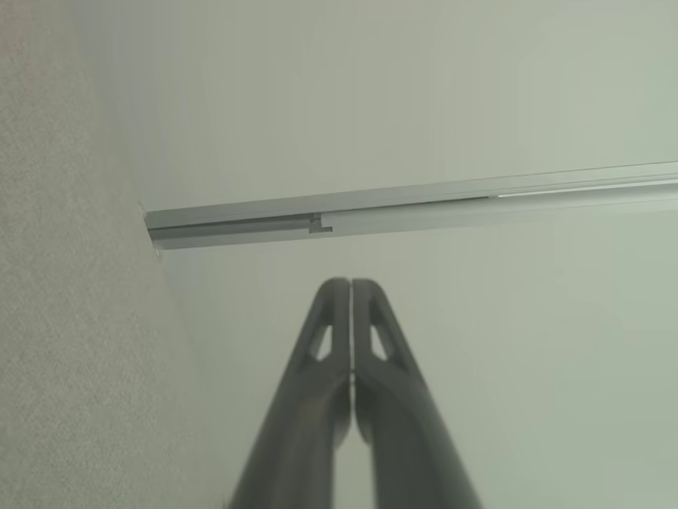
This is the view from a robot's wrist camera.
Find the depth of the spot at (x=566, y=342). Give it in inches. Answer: Roughly 34.6 in.
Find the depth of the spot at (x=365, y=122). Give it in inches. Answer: Roughly 25.7 in.
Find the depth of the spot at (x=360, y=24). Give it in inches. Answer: Roughly 23.2 in.
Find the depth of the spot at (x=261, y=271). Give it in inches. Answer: Roughly 30.5 in.
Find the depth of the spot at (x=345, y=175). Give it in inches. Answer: Roughly 27.2 in.
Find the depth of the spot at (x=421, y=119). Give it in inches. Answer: Roughly 25.8 in.
